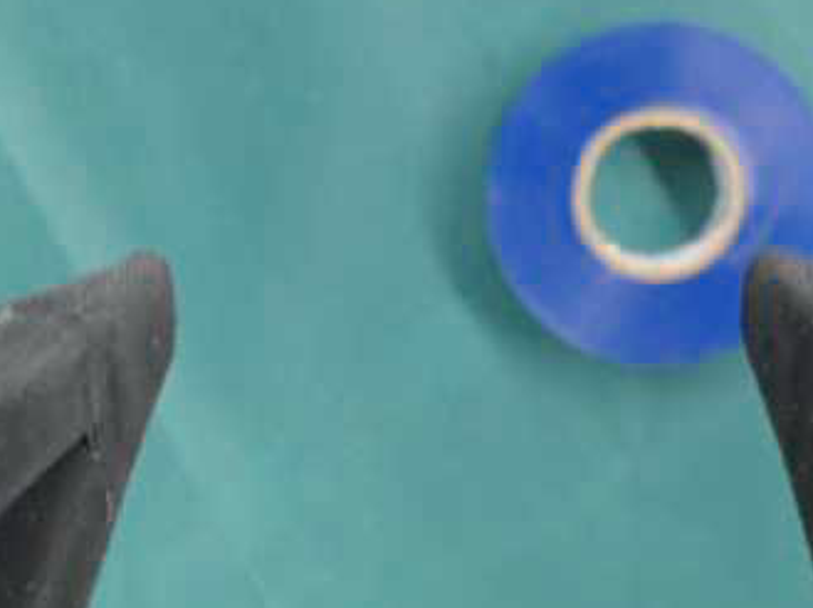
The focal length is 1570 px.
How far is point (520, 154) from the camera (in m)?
0.34
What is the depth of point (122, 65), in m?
0.36
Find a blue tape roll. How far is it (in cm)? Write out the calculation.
Pixel: (636, 307)
Edge pixels: (542, 320), (766, 59)
Apparent span = sqrt((766 - 542)^2 + (320 - 59)^2) = 344 px
Real span: about 7.4 cm
Depth = focal length * real span / apparent span = 1570 * 7.4 / 344 = 33.8 cm
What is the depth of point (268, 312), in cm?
36.5
